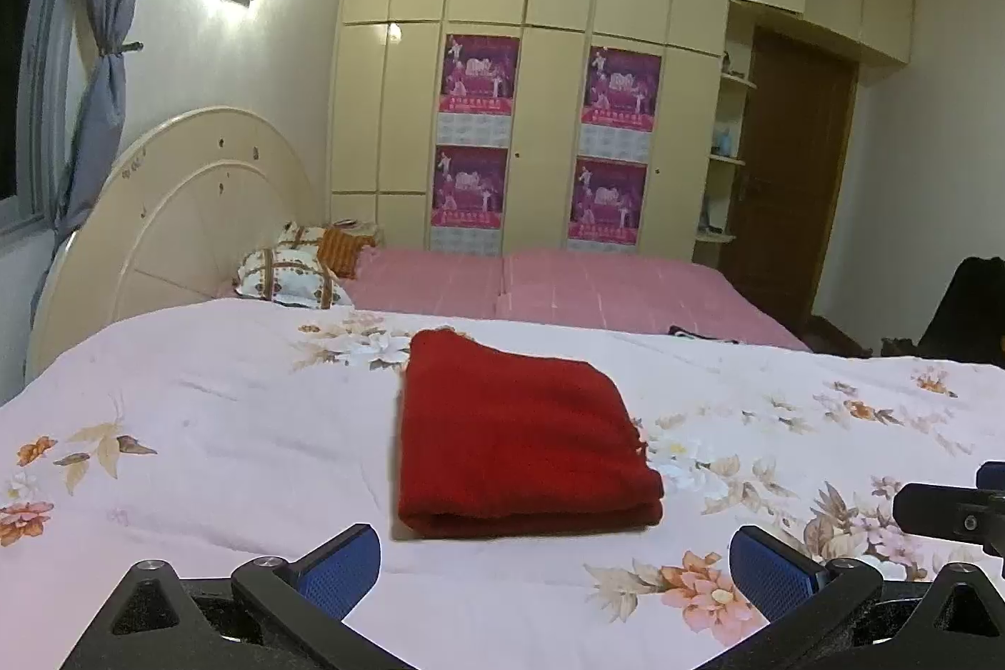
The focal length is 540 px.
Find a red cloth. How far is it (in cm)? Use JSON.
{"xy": [513, 440], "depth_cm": 44.2}
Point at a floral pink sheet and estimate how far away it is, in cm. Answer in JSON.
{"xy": [199, 408], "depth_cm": 51.2}
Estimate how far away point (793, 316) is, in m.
3.750
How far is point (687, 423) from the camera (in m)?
0.605
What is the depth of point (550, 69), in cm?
239.1
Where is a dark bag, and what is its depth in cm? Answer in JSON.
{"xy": [973, 308], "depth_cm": 206.7}
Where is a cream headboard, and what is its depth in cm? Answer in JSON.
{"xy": [178, 229], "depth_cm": 126.2}
